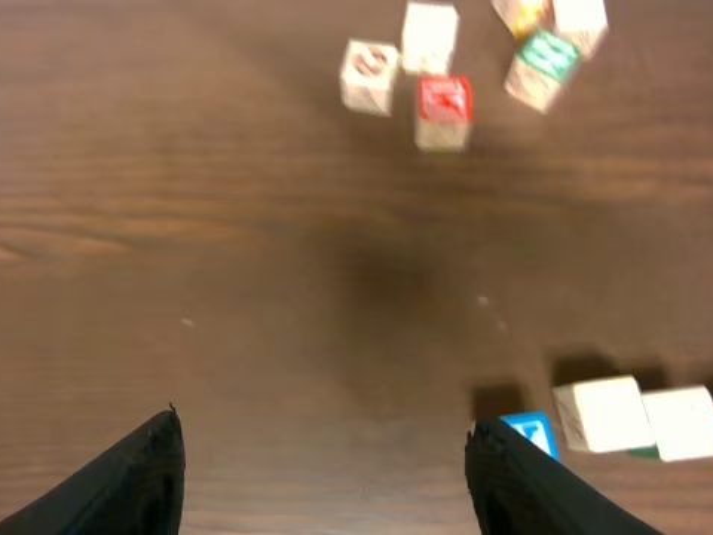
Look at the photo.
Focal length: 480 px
> I'm trying to tell which is farther from the camera, the surface at (287, 283) or the surface at (24, 76).
the surface at (24, 76)
> I'm trying to tell which is farther from the camera, the surface at (648, 439) or the surface at (505, 388).
the surface at (505, 388)
> I'm trying to tell which is farther from the camera, the surface at (55, 26) or the surface at (241, 182).
the surface at (55, 26)
> Please report the distance between the lens and the surface at (30, 437).
10.4in
